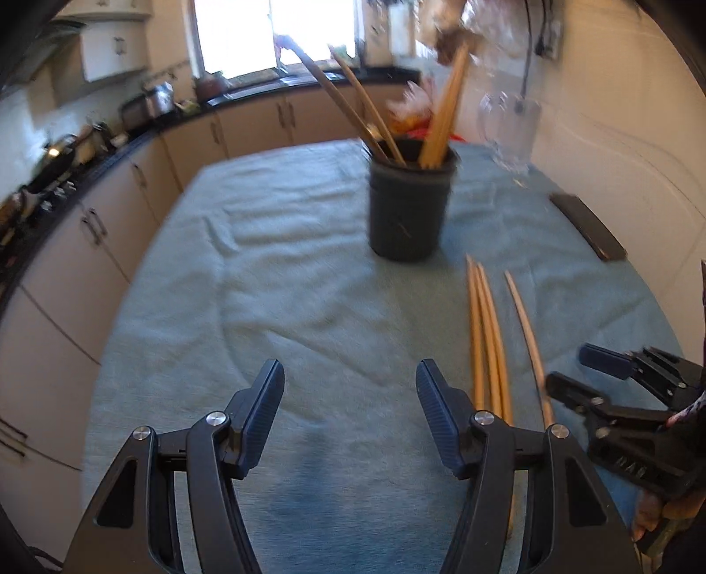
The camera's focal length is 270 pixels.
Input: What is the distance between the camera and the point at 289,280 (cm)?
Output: Somewhere near 24.6 centimeters.
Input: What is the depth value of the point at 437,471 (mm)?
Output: About 136 millimeters from the camera.
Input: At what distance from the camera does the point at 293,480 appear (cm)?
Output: Looks like 13.6 centimeters.
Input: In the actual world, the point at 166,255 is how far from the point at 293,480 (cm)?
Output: It comes to 29.5 centimeters.
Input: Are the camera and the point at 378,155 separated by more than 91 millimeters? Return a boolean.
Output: true
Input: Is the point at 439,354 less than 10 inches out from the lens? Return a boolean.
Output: true
